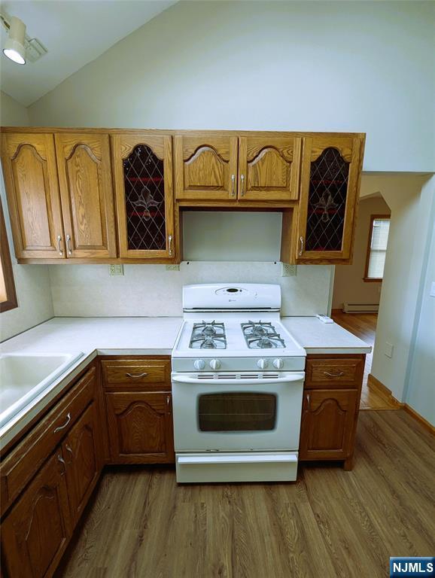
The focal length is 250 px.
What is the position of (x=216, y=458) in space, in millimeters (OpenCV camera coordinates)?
(-7, 1042, 1554)

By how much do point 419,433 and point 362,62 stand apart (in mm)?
2898

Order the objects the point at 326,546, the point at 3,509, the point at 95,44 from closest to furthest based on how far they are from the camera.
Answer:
1. the point at 3,509
2. the point at 326,546
3. the point at 95,44

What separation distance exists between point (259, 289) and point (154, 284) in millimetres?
841

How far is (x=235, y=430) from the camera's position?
61.0 inches

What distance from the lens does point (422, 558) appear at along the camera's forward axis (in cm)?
126

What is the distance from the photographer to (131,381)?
1538 millimetres

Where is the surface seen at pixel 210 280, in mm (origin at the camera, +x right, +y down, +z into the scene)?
(-58, -70, 2057)

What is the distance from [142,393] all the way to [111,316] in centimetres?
79

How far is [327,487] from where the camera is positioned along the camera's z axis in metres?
1.63

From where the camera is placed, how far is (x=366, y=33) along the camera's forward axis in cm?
179

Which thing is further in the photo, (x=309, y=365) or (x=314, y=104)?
(x=314, y=104)

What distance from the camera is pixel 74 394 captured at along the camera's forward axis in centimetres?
126

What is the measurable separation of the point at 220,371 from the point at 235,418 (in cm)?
34

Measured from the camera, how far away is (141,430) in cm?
160

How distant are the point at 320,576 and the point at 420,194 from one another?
8.77ft

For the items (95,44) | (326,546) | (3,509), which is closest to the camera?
(3,509)

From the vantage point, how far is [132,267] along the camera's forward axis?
202 cm

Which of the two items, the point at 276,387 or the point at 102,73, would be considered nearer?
the point at 276,387

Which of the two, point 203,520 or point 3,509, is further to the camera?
point 203,520

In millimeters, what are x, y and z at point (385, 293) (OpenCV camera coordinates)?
(1740, 51, 2617)

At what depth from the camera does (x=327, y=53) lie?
5.90 ft

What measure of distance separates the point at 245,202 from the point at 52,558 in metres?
2.02
